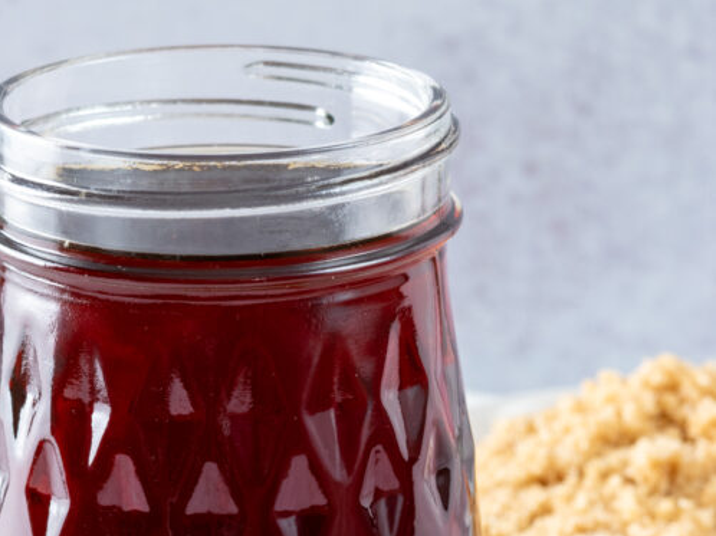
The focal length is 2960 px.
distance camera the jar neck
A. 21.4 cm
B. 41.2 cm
B. 41.2 cm
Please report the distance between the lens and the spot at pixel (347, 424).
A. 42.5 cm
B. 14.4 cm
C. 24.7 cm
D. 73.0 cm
A. 42.5 cm
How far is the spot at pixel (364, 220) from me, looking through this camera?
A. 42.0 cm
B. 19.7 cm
A. 42.0 cm
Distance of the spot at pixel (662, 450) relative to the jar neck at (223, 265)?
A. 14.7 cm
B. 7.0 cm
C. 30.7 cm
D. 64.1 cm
A. 14.7 cm
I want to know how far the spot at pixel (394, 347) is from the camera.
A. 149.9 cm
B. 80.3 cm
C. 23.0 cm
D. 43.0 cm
D. 43.0 cm
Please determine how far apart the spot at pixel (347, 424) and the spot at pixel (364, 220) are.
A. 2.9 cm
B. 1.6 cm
A. 2.9 cm
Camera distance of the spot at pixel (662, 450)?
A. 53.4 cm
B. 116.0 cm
A. 53.4 cm
